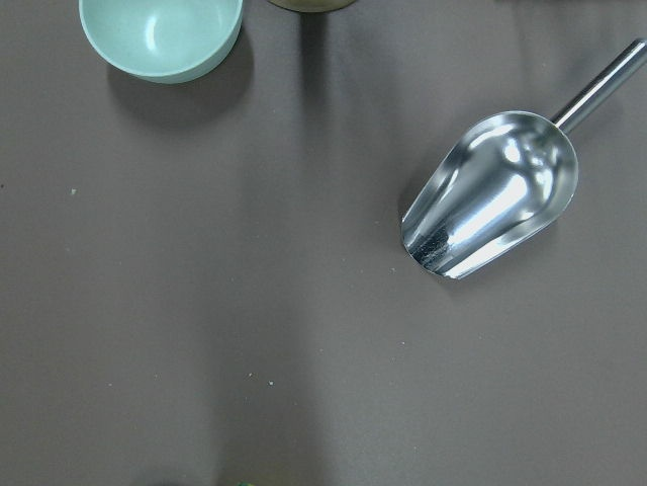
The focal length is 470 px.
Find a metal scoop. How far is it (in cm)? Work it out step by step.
Position in the image: (506, 181)
Endpoints: (504, 112), (567, 205)
Apparent size = √((567 − 504)² + (205 − 112)²) = 112 px
True size ≈ 8.9 cm
Distance = focal length × true size ÷ apparent size = 470 × 8.9 ÷ 112 = 37.3 cm
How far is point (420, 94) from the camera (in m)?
0.41
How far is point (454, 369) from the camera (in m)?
0.39
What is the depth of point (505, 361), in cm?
39.1
